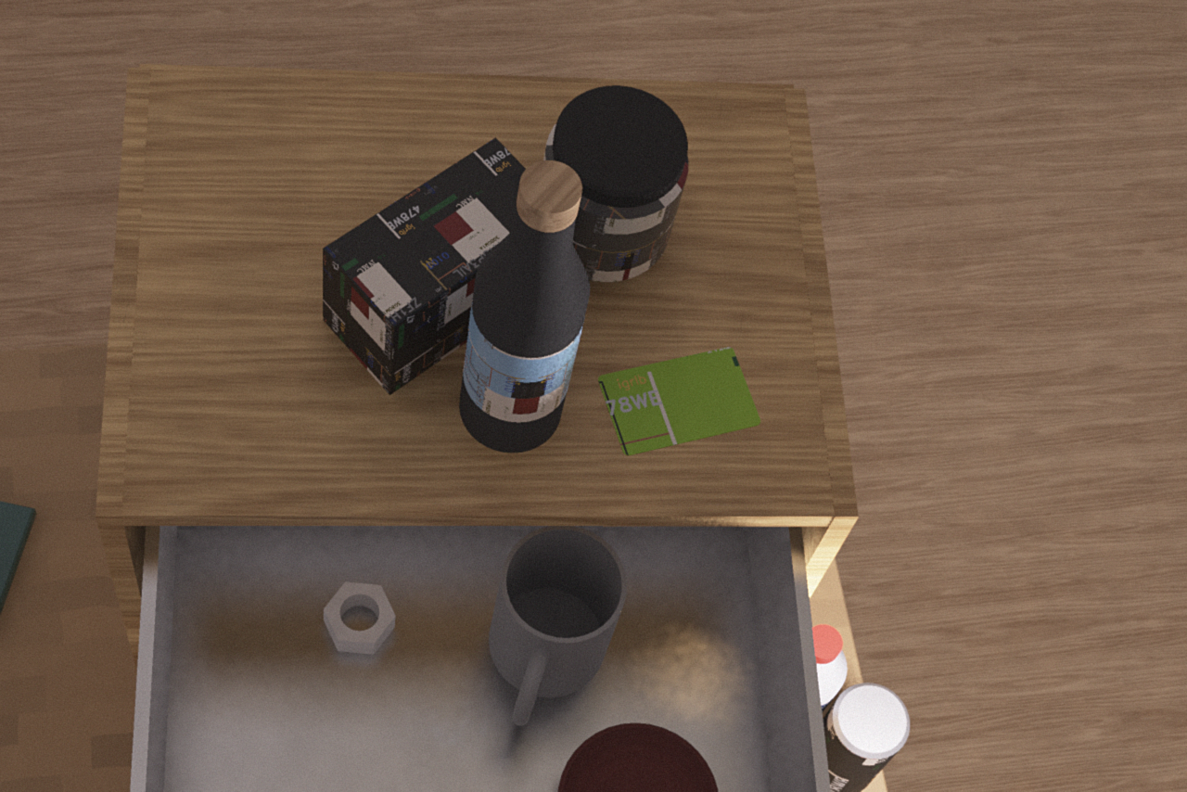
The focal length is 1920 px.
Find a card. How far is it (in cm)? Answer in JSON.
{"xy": [678, 401], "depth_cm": 112.9}
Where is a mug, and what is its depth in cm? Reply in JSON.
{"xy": [555, 602], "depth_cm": 122.1}
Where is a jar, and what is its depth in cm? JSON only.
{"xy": [621, 176], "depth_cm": 108.3}
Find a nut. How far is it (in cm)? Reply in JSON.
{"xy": [362, 598], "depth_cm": 119.7}
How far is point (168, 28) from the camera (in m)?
3.04
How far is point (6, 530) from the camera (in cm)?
169.4
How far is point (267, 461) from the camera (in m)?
1.08
